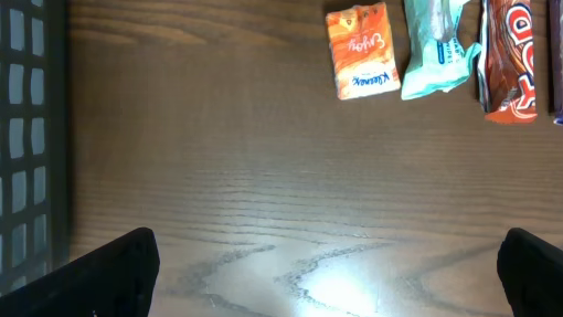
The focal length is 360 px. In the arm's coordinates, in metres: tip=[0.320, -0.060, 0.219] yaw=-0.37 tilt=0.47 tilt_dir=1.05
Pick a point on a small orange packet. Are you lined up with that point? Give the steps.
Small orange packet: at (363, 51)
Where the gripper would land: (307, 162)
Error right in the picture ≈ 0.044 m
Error up in the picture ≈ 0.093 m
Picture right, in the arm's axes = (cos(yaw), sin(yaw)) = (cos(-0.37), sin(-0.37)) = (0.932, -0.362)
Picture up, in the arm's axes = (-sin(yaw), cos(yaw)) = (0.362, 0.932)
Move = error right × picture right + error up × picture up = 0.044 × (0.932, -0.362) + 0.093 × (0.362, 0.932) = (0.075, 0.071) m
Target = tip + move = (0.320, -0.060) + (0.075, 0.071) = (0.395, 0.011) m
Length of the move = √(0.075² + 0.071²) = 0.103 m
Lined up (within 0.02 m)? 0.103 ≥ 0.02, so no
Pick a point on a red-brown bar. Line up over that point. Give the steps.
Red-brown bar: at (509, 28)
Where the gripper would land: (307, 162)
Error right in the picture ≈ 0.165 m
Error up in the picture ≈ 0.116 m
Picture right, in the arm's axes = (cos(yaw), sin(yaw)) = (cos(-0.37), sin(-0.37)) = (0.932, -0.362)
Picture up, in the arm's axes = (-sin(yaw), cos(yaw)) = (0.362, 0.932)
Move = error right × picture right + error up × picture up = 0.165 × (0.932, -0.362) + 0.116 × (0.362, 0.932) = (0.196, 0.048) m
Target = tip + move = (0.320, -0.060) + (0.196, 0.048) = (0.516, -0.012) m
Length of the move = √(0.196² + 0.048²) = 0.202 m
Lined up before moving (within 0.02 m)? 0.202 ≥ 0.02, so no
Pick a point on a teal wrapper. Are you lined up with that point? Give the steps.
Teal wrapper: at (441, 24)
Where the gripper would land: (307, 162)
Error right in the picture ≈ 0.105 m
Error up in the picture ≈ 0.115 m
Picture right, in the arm's axes = (cos(yaw), sin(yaw)) = (cos(-0.37), sin(-0.37)) = (0.932, -0.362)
Picture up, in the arm's axes = (-sin(yaw), cos(yaw)) = (0.362, 0.932)
Move = error right × picture right + error up × picture up = 0.105 × (0.932, -0.362) + 0.115 × (0.362, 0.932) = (0.139, 0.069) m
Target = tip + move = (0.320, -0.060) + (0.139, 0.069) = (0.459, 0.009) m
Length of the move = √(0.139² + 0.069²) = 0.155 m
Lined up (within 0.02 m)? 0.155 ≥ 0.02, so no
